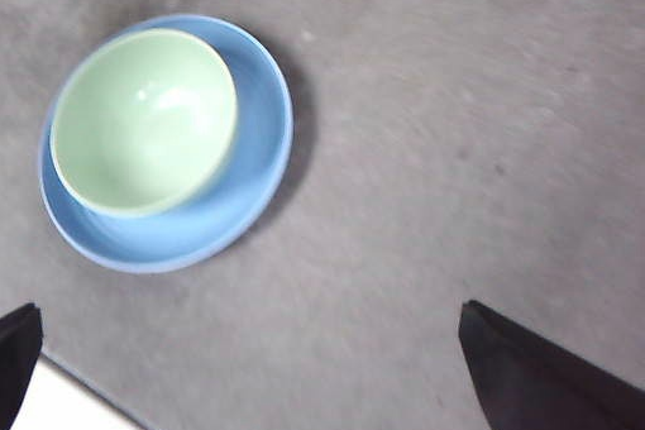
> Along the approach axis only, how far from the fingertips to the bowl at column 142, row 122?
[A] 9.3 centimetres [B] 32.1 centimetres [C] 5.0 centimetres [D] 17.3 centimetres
[B] 32.1 centimetres
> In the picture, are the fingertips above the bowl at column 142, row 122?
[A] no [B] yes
[A] no
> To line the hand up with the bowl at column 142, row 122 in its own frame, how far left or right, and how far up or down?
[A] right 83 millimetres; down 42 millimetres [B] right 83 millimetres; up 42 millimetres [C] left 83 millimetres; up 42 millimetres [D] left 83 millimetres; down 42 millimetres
[D] left 83 millimetres; down 42 millimetres
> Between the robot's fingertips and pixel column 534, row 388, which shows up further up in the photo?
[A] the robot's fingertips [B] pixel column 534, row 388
[A] the robot's fingertips
